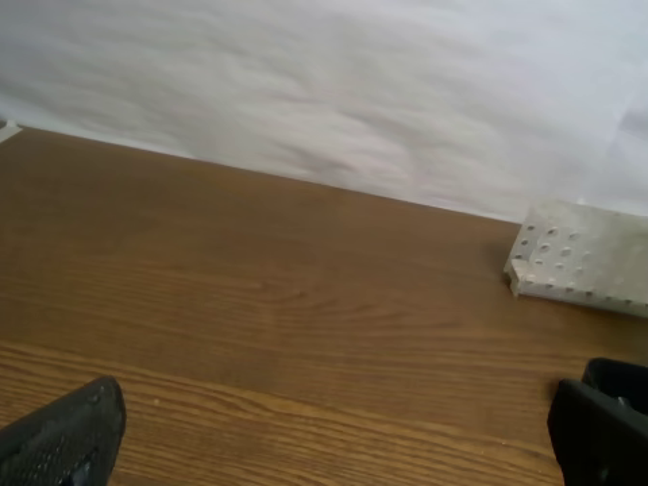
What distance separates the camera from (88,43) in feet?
1.90

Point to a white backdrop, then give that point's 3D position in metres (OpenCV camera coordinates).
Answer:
(316, 81), at (-0.009, -0.208, 0.565)

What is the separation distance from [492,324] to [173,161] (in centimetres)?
48.2

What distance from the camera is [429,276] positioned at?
478 millimetres

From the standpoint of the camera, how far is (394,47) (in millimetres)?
534

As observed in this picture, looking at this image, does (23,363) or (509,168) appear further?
(509,168)

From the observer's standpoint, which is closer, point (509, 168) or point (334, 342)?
point (334, 342)

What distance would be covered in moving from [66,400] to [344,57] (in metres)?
0.54

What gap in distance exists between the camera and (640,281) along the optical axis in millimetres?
449

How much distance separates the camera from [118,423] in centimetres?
9.8

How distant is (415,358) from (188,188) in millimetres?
368

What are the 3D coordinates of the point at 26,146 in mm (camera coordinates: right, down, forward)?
(-413, -134, 612)

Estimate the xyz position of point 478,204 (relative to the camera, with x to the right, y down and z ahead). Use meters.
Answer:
(0.222, -0.055, 0.622)

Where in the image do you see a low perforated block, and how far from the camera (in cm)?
(606,261), 44.5 cm

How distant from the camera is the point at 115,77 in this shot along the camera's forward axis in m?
0.60

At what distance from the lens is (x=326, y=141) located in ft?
1.98

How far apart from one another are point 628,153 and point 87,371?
25.98 inches

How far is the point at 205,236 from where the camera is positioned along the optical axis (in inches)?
18.90

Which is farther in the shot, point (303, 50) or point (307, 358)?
point (303, 50)
